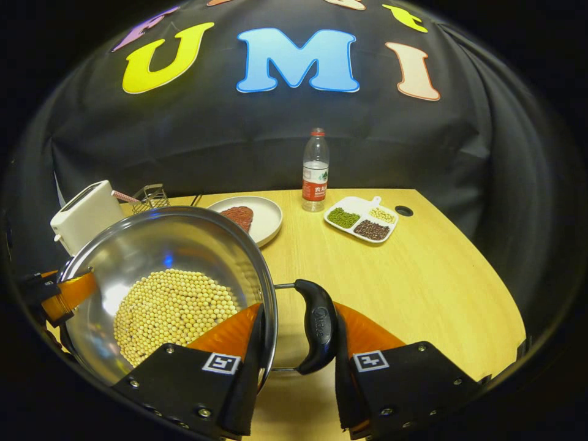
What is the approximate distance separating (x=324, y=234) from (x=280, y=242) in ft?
0.315

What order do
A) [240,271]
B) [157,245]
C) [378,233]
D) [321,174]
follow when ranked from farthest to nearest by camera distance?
[321,174]
[378,233]
[157,245]
[240,271]

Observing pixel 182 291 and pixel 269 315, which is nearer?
pixel 269 315

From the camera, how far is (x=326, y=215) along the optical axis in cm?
45.2

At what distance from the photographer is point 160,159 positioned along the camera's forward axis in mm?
498

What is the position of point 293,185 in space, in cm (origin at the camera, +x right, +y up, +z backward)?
(-0.1, 12.4, -60.2)

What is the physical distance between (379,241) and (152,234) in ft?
1.308

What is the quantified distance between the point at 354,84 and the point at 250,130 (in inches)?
13.52

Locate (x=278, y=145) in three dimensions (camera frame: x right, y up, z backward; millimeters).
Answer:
(-44, 245, -526)

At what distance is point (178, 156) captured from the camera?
0.503 meters

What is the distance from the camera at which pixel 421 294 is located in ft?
0.859

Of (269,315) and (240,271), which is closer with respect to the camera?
(269,315)

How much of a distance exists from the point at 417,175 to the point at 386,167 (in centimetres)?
13.6

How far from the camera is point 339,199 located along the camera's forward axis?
54.9cm

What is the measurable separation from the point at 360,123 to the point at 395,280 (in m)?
0.484

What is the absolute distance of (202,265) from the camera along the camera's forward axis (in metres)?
0.217

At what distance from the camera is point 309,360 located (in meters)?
0.086

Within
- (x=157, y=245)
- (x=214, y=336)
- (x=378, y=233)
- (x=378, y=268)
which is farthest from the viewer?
(x=378, y=233)

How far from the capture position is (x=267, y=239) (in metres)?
0.377

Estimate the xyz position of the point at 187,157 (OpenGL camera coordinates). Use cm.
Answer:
(-32.6, 22.0, -51.0)

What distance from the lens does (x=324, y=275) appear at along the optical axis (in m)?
0.324

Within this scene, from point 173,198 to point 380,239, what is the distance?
614 millimetres

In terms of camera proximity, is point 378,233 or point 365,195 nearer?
point 378,233
